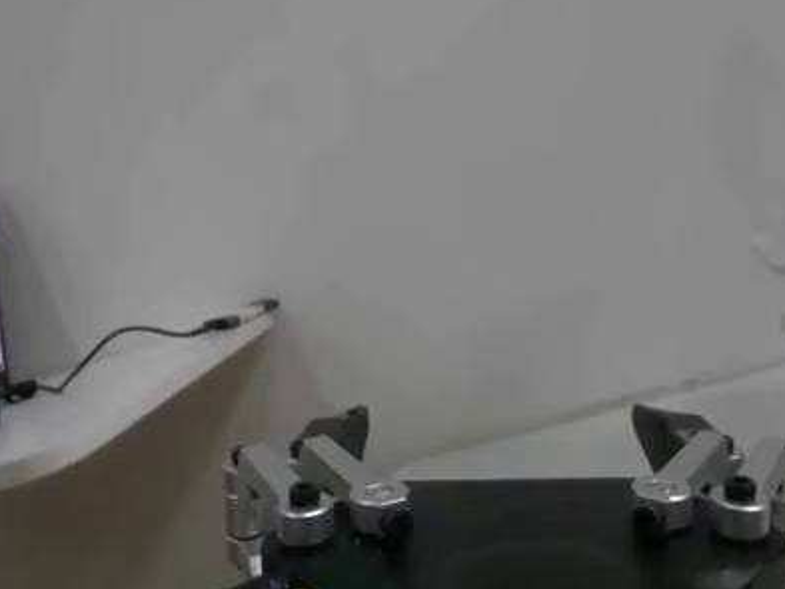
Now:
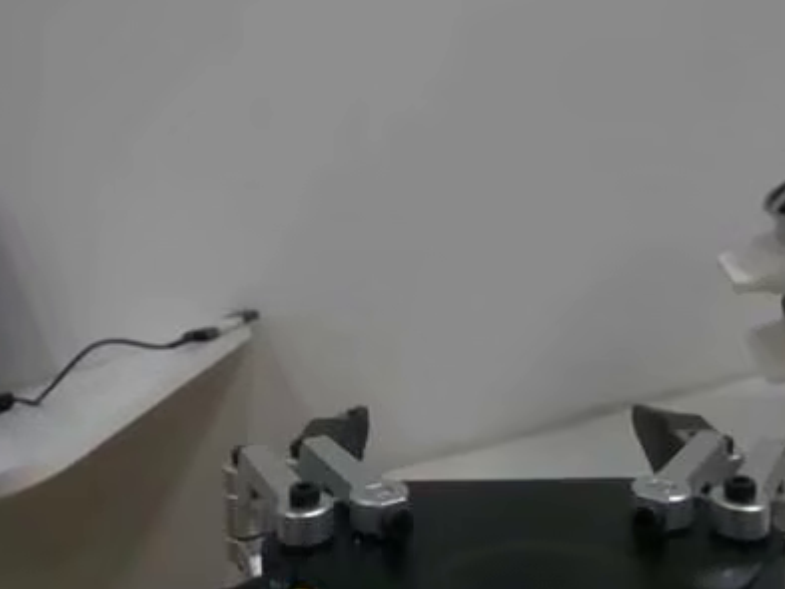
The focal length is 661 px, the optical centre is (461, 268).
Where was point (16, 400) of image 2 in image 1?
[39, 387]
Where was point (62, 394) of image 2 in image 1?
[84, 381]
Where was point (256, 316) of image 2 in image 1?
[277, 305]
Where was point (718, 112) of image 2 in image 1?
[746, 95]
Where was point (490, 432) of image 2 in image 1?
[512, 421]
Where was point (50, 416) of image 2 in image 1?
[73, 403]
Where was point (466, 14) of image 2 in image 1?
out of view
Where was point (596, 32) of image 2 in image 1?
[621, 14]
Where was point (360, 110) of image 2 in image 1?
[381, 96]
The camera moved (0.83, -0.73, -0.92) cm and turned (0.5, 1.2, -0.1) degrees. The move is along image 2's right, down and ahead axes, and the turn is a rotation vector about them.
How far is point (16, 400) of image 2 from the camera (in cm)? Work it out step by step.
Same point in image 1: (39, 387)
Lens distortion: small
Corrected for the turn = (39, 387) rotated by (-0.5, -1.2, 0.1) degrees = (18, 394)
Shift in y = 394 - 400 = -6 px, too small to triangulate
Depth: about 67.4 cm
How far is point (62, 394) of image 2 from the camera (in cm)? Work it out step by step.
Same point in image 1: (84, 381)
Lens distortion: small
Corrected for the turn = (84, 381) rotated by (-0.5, -1.2, 0.1) degrees = (65, 388)
Shift in y = 388 - 394 = -6 px, too small to triangulate
Depth: about 64.3 cm
